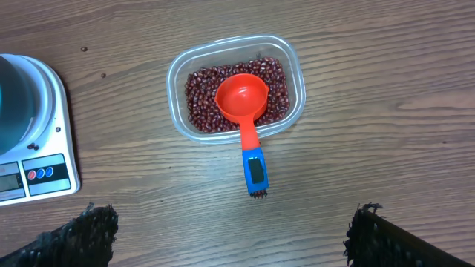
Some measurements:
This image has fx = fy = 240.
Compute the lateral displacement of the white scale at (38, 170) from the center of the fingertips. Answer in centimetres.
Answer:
Left: 29.4 cm
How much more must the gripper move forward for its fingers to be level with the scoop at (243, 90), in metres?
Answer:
0.243 m
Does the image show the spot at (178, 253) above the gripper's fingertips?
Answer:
No
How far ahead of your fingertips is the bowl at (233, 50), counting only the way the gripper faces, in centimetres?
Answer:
23.6 cm
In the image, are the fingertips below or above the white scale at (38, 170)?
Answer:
Below
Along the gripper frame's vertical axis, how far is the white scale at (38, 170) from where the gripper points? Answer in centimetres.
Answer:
Down: 12.9 cm
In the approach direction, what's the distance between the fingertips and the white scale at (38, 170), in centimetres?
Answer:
22.5 cm
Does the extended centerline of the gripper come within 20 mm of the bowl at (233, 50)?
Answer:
No
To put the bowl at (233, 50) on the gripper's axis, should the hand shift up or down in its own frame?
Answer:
Up
